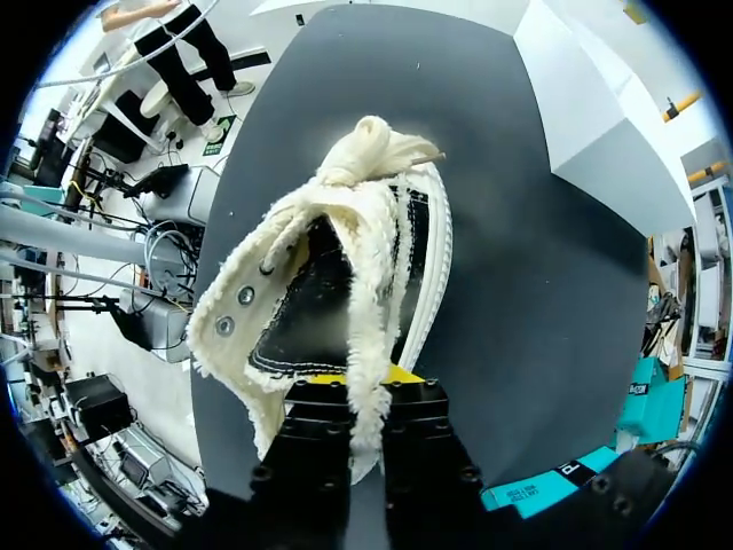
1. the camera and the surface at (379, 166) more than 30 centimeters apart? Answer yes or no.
no
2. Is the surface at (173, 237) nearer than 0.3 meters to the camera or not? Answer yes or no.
no
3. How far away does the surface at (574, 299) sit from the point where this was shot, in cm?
Depth: 20.5 centimeters.
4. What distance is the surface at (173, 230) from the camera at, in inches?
28.0 inches, roughly.
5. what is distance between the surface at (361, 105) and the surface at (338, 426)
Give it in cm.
approx 29.0 centimeters
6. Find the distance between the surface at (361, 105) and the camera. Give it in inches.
8.9 inches, roughly.
